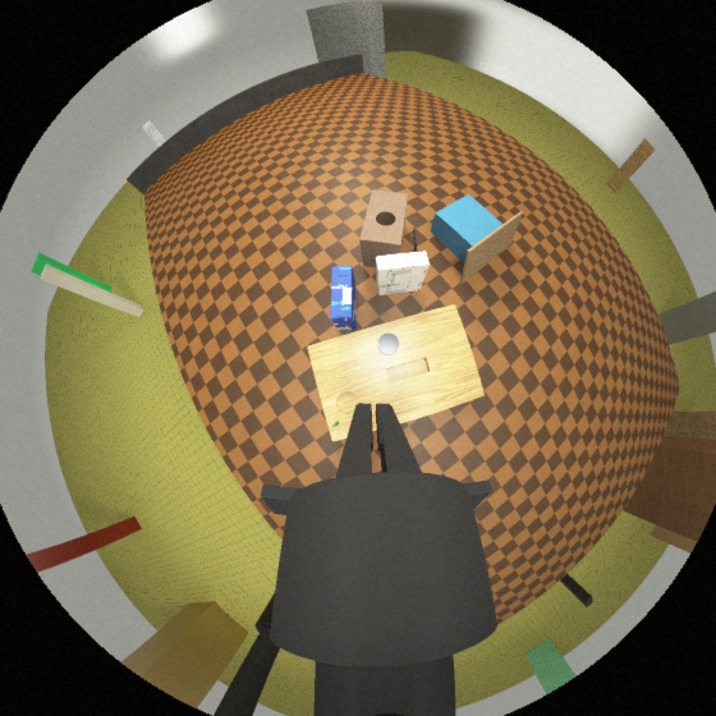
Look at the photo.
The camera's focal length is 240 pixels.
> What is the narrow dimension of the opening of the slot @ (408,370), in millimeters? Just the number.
20
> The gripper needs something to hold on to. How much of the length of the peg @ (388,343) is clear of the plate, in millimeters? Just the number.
6
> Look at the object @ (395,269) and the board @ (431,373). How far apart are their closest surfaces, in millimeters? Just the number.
38
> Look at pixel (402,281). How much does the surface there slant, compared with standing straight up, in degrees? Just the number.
0
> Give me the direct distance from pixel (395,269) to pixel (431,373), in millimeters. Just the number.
141
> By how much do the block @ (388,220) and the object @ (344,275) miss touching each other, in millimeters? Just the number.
31
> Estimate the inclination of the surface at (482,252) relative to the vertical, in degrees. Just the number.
13
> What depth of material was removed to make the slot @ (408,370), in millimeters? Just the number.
12
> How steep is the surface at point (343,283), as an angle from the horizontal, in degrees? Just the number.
0
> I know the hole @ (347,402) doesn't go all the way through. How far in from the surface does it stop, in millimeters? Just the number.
3
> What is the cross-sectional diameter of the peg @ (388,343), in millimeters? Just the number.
28
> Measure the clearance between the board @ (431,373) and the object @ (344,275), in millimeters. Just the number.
7
